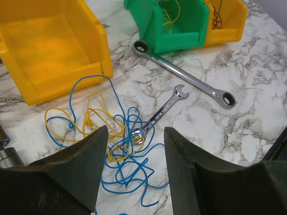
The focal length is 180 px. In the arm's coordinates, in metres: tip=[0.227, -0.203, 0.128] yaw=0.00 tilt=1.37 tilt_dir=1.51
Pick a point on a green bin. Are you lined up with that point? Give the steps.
Green bin: at (177, 42)
Going straight down, the gripper lands at: (116, 159)
Offset right in the image ≈ 0.092 m
Offset up in the image ≈ 0.214 m
Image right, in the arm's axes = (cos(yaw), sin(yaw)) = (cos(0.00), sin(0.00)) = (1.000, 0.000)
Image up, in the arm's axes = (-sin(yaw), cos(yaw)) = (0.000, 1.000)
Move = offset right * image right + offset up * image up = 0.092 * (1.000, 0.000) + 0.214 * (0.000, 1.000) = (0.092, 0.214) m
Goal = tip + move = (0.227, -0.203) + (0.092, 0.214) = (0.319, 0.011) m
Distance to move = sqrt(0.092^2 + 0.214^2) = 0.233 m
Lined up (within 0.02 m)? 0.233 >= 0.02, so no
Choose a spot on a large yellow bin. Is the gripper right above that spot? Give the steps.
Large yellow bin: at (63, 82)
Going straight down, the gripper lands at: (116, 159)
Offset right in the image ≈ -0.083 m
Offset up in the image ≈ 0.085 m
Image right, in the arm's axes = (cos(yaw), sin(yaw)) = (cos(0.00), sin(0.00)) = (1.000, 0.000)
Image up, in the arm's axes = (-sin(yaw), cos(yaw)) = (0.000, 1.000)
Move = offset right * image right + offset up * image up = -0.083 * (1.000, 0.000) + 0.085 * (0.000, 1.000) = (-0.083, 0.085) m
Goal = tip + move = (0.227, -0.203) + (-0.083, 0.085) = (0.144, -0.118) m
Distance to move = sqrt((-0.083)^2 + 0.085^2) = 0.119 m
Lined up (within 0.02 m)? 0.119 >= 0.02, so no
